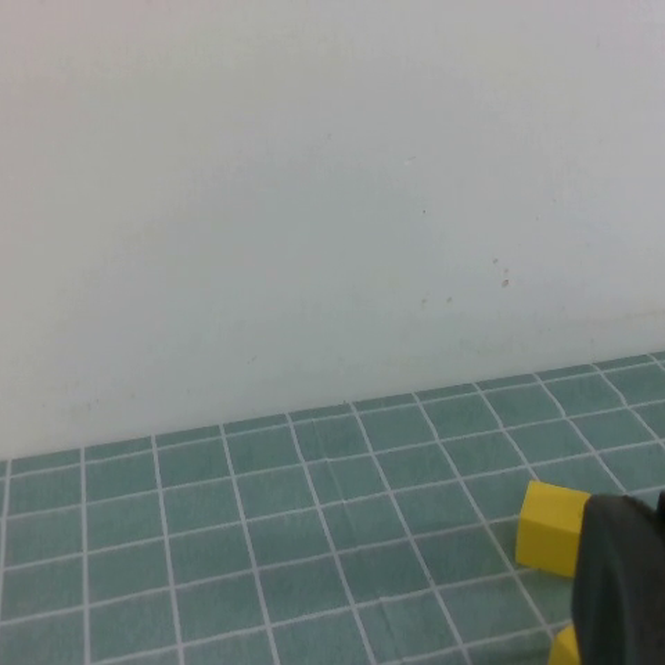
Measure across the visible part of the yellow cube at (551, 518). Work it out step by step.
Physical size ~ 5.3 cm
Edge pixels: (541, 571), (558, 487)
Size in pixels = sqrt((558 - 541)**2 + (571 - 487)**2) = 86 px
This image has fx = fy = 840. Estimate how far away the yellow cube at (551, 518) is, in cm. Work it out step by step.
Depth = focal length * physical size / size in pixels = 840 * 5.3 / 86 = 51.8 cm
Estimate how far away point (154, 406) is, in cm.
65.6
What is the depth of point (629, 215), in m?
0.673
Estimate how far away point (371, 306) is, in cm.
65.7
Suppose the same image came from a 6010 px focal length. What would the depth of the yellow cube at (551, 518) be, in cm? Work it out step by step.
Depth = focal length * physical size / size in pixels = 6010 * 5.3 / 86 = 370.4 cm
